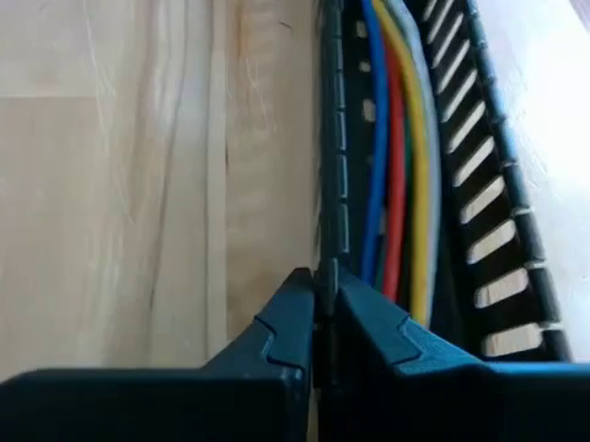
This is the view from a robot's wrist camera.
1. If I'm looking through this camera, how far away is the spot at pixel <32, 300>? Use millimetres. Just the number.
107
2. Give me the range from the camera to the spot at pixel <191, 350>. Use millimetres. Just the number.
107
3. What is the depth value of the spot at pixel <306, 360>? Use millimetres. Just the number.
61
4. distance from the spot at pixel <203, 65> to the spot at pixel <306, 360>? Use millimetres. Just the number.
130
